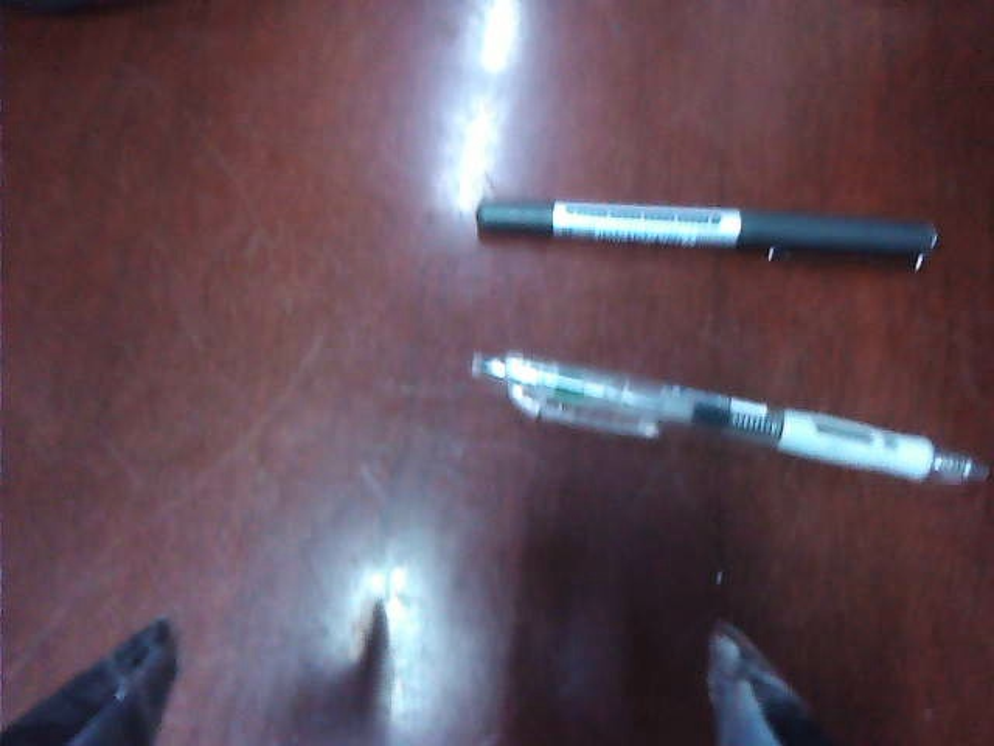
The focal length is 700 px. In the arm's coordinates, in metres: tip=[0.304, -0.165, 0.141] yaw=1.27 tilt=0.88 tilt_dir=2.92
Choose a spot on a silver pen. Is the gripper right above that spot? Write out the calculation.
Silver pen: at (570, 395)
Where the gripper would land: (502, 654)
Error right in the image ≈ 0.019 m
Error up in the image ≈ 0.069 m
Image right, in the arm's axes = (cos(yaw), sin(yaw)) = (cos(1.27), sin(1.27)) = (0.296, 0.955)
Image up, in the arm's axes = (-sin(yaw), cos(yaw)) = (-0.955, 0.296)
Move = error right × image right + error up × image up = 0.019 × (0.296, 0.955) + 0.069 × (-0.955, 0.296) = (-0.060, 0.039) m
Target = tip + move = (0.304, -0.165) + (-0.060, 0.039) = (0.244, -0.126) m
Distance to move = √((-0.060)² + 0.039²) = 0.072 m
Lined up (within 0.02 m)? 0.072 ≥ 0.02, so no
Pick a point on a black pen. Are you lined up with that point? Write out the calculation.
Black pen: at (643, 224)
Where the gripper would land: (502, 654)
Error right in the image ≈ 0.041 m
Error up in the image ≈ 0.122 m
Image right, in the arm's axes = (cos(yaw), sin(yaw)) = (cos(1.27), sin(1.27)) = (0.296, 0.955)
Image up, in the arm's axes = (-sin(yaw), cos(yaw)) = (-0.955, 0.296)
Move = error right × image right + error up × image up = 0.041 × (0.296, 0.955) + 0.122 × (-0.955, 0.296) = (-0.104, 0.075) m
Target = tip + move = (0.304, -0.165) + (-0.104, 0.075) = (0.200, -0.090) m
Distance to move = √((-0.104)² + 0.075²) = 0.128 m
Lined up (within 0.02 m)? 0.128 ≥ 0.02, so no
